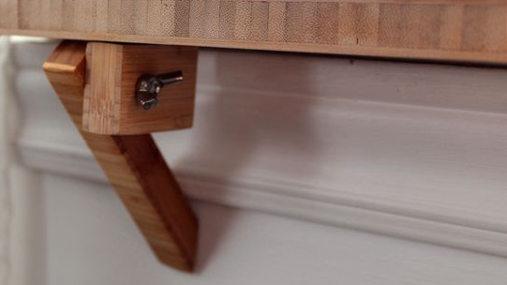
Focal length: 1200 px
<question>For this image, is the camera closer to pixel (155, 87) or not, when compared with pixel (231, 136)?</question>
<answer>yep</answer>
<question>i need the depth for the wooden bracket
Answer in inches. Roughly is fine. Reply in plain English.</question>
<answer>Somewhere near 21in.</answer>
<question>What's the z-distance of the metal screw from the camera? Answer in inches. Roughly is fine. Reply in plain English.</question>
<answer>About 21in.</answer>
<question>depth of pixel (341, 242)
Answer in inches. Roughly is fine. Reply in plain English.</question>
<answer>Around 24in.</answer>
